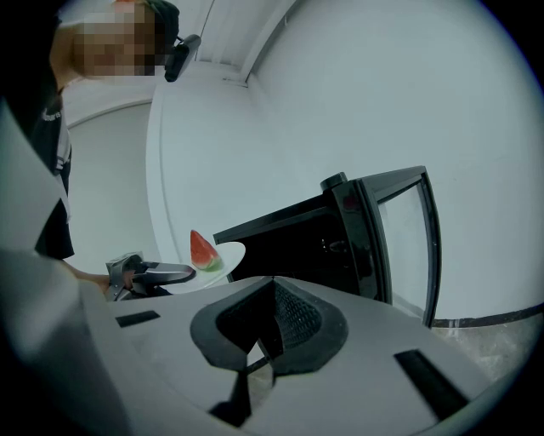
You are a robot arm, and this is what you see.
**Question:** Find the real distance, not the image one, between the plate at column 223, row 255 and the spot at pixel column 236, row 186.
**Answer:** About 695 mm.

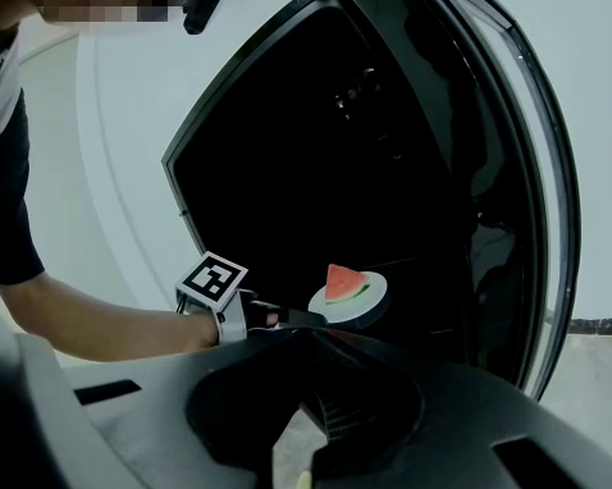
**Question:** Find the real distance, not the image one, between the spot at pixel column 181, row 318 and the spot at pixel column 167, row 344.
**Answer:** About 32 mm.

